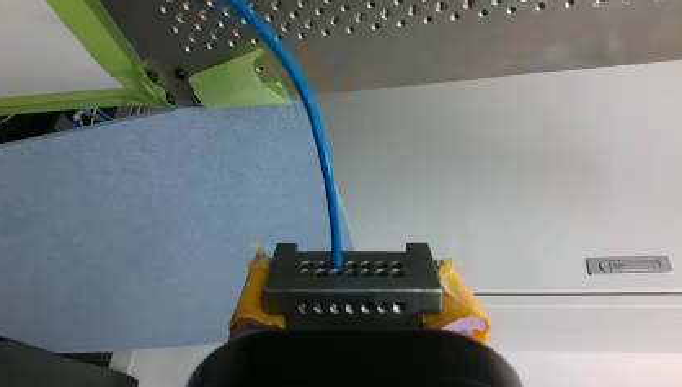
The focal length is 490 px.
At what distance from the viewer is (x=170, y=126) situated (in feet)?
1.66

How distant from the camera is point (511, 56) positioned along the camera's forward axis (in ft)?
1.31

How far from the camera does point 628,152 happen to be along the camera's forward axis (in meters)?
0.70

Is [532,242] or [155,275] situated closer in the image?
[155,275]

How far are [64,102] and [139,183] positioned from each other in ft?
0.37

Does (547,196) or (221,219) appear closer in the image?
(221,219)

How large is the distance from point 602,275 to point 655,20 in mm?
491

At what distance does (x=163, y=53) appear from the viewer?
1.417 ft

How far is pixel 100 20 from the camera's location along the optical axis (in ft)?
1.33

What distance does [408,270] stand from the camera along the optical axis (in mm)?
118

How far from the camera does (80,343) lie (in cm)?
91.6

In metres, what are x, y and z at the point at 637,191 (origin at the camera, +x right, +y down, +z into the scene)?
(0.470, -0.002, 0.782)

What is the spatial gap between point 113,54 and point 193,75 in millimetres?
70

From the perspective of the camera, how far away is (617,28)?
1.213ft

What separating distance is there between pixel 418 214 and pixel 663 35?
532mm

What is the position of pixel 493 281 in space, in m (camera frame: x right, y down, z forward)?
(0.243, 0.141, 0.780)

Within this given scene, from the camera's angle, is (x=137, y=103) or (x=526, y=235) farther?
(x=526, y=235)

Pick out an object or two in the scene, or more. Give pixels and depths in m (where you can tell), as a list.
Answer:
- perforated metal tabletop (485, 30): 0.381 m
- flat blue-grey panel (118, 226): 0.624 m
- thin blue cable (322, 146)
